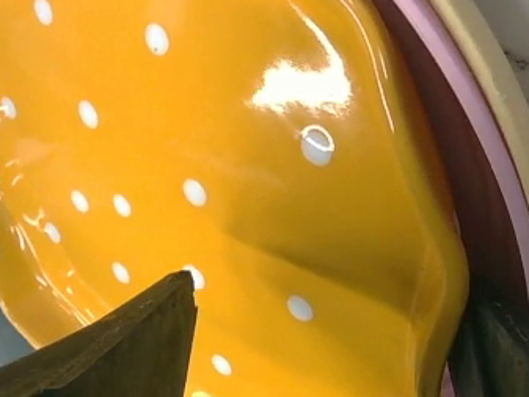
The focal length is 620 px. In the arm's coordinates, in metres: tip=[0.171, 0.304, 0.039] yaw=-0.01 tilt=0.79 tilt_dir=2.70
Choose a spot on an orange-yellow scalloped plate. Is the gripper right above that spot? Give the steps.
Orange-yellow scalloped plate: at (153, 93)
Where the gripper would land: (334, 276)
Error right in the image: about -0.056 m
Error up in the image: about 0.035 m
Image right, in the arm's axes = (cos(yaw), sin(yaw)) = (cos(-0.01), sin(-0.01)) = (1.000, -0.010)
Image up, in the arm's axes = (-sin(yaw), cos(yaw)) = (0.010, 1.000)
Move = error right * image right + error up * image up = -0.056 * (1.000, -0.010) + 0.035 * (0.010, 1.000) = (-0.056, 0.036) m
New position = tip + move = (0.171, 0.304) + (-0.056, 0.036) = (0.115, 0.340) m
Length of the move = sqrt((-0.056)^2 + 0.036^2) = 0.067 m
Lined up (within 0.02 m)? 0.067 >= 0.02, so no
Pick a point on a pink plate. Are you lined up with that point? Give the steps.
Pink plate: at (474, 146)
Where the gripper would land: (334, 276)
Error right in the image: about 0.030 m
Error up in the image: about 0.042 m
Image right, in the arm's axes = (cos(yaw), sin(yaw)) = (cos(-0.01), sin(-0.01)) = (1.000, -0.010)
Image up, in the arm's axes = (-sin(yaw), cos(yaw)) = (0.010, 1.000)
Move = error right * image right + error up * image up = 0.030 * (1.000, -0.010) + 0.042 * (0.010, 1.000) = (0.030, 0.042) m
New position = tip + move = (0.171, 0.304) + (0.030, 0.042) = (0.201, 0.346) m
Length of the move = sqrt(0.030^2 + 0.042^2) = 0.052 m
Lined up (within 0.02 m)? 0.052 >= 0.02, so no
